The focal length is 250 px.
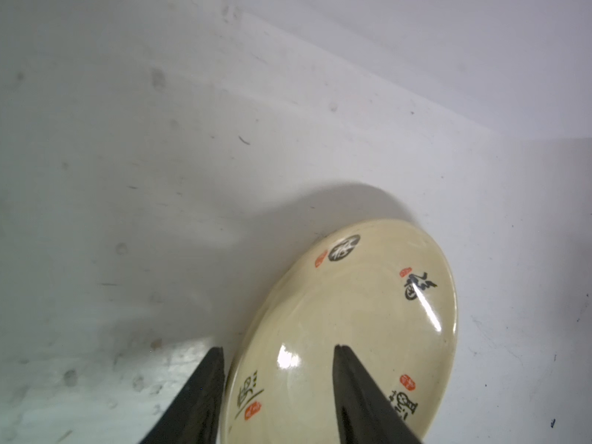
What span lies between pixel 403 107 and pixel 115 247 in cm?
14.9

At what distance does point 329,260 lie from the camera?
0.411 feet

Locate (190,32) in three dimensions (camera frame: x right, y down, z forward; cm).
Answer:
(-3.8, -6.3, 8.6)

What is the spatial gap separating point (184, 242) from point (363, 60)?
0.113 metres

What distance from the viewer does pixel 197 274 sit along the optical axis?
0.099m

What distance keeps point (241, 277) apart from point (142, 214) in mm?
45

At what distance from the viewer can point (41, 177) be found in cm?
7.1

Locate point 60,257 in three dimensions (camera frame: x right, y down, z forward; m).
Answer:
(-0.076, 0.011, 0.076)

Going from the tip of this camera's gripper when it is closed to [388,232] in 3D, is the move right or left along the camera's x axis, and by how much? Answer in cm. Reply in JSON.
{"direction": "right", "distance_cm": 5.5}

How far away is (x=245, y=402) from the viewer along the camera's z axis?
0.115m

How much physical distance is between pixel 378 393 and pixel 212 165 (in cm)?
8.9

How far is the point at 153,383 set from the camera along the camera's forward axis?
3.80 inches

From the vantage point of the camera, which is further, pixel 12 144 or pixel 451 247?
pixel 451 247

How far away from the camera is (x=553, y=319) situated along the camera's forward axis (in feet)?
0.994

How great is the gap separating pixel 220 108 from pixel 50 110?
0.169 feet

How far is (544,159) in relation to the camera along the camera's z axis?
237 millimetres

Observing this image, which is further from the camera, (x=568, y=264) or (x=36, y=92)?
(x=568, y=264)

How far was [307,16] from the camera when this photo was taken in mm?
104

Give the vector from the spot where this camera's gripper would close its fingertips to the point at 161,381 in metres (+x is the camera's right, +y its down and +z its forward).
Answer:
(-0.049, 0.011, 0.002)

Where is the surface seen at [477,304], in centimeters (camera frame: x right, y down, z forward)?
(14.6, 6.2, 21.0)

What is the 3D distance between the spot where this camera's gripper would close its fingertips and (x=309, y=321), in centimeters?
3.5

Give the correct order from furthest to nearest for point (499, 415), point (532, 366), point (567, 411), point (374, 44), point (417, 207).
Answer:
point (567, 411), point (532, 366), point (499, 415), point (417, 207), point (374, 44)

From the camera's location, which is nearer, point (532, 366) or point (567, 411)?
point (532, 366)

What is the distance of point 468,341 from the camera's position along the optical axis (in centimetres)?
21.0

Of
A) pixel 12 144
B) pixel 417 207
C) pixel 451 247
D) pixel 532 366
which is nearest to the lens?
pixel 12 144

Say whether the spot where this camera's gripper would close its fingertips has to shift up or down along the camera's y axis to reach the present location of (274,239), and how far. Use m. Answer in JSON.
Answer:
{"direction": "up", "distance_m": 0.042}

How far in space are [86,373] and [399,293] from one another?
0.494 ft
